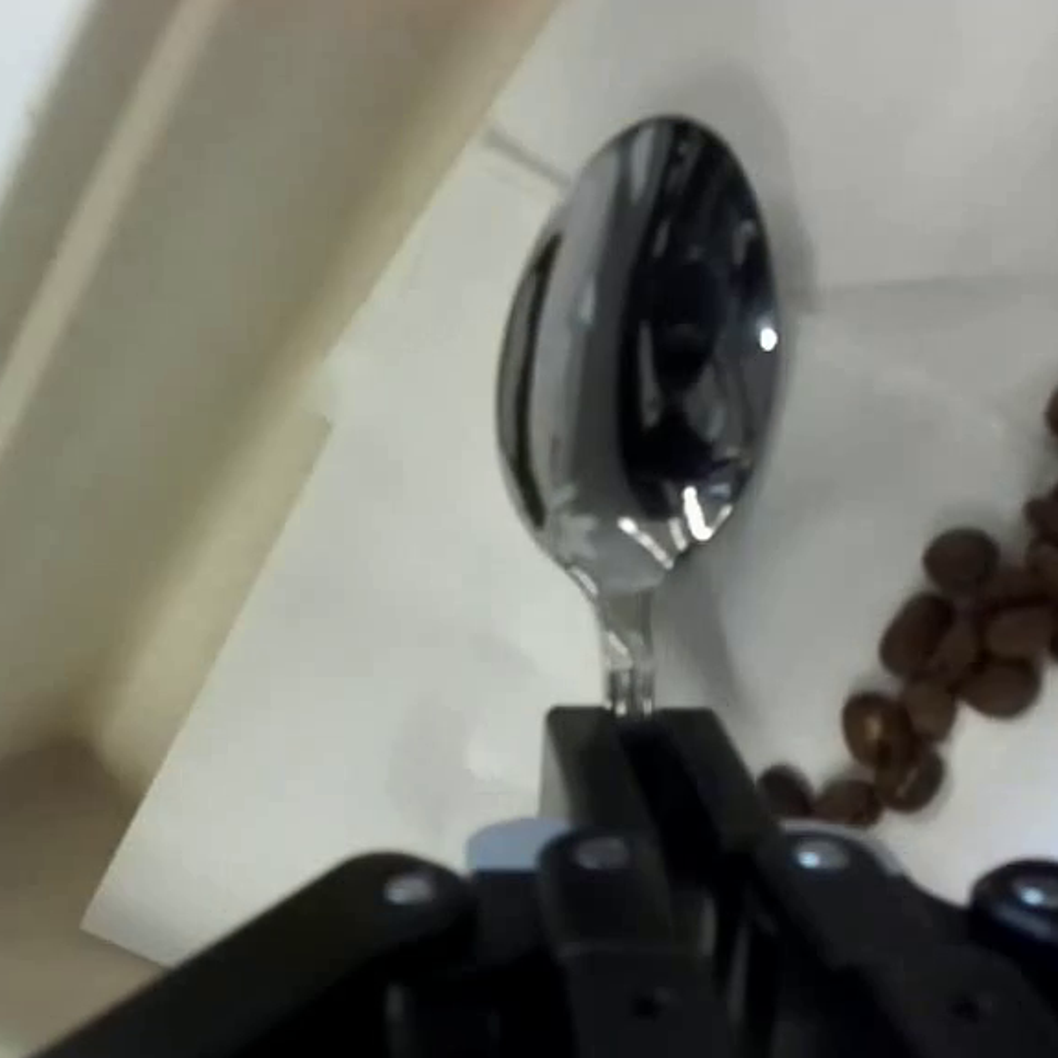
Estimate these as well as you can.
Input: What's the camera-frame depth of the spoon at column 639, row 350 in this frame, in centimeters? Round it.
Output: Roughly 16 cm from the viewpoint.
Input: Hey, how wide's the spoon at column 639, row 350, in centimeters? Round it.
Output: I'd say 3 cm.
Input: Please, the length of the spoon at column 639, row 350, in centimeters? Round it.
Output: About 6 cm, I think.
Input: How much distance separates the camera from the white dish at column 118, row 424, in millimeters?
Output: About 177 mm.
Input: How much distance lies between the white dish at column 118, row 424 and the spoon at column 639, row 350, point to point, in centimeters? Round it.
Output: approx 7 cm
